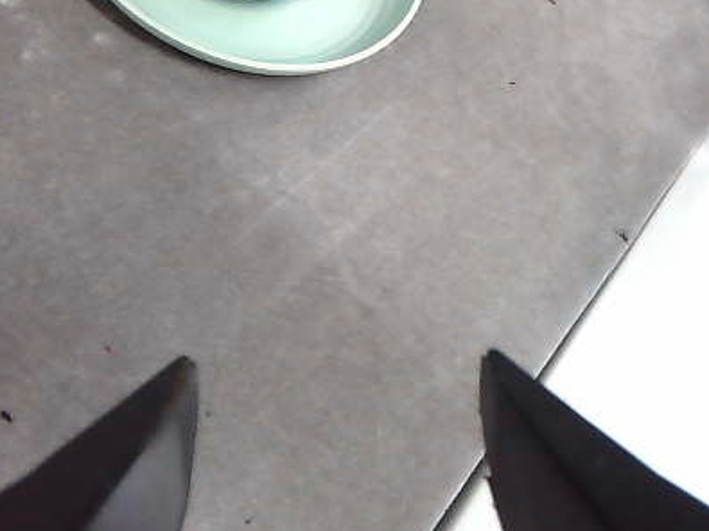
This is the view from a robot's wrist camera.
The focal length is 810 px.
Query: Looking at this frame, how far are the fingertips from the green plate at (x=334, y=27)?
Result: The green plate is 33.3cm away.
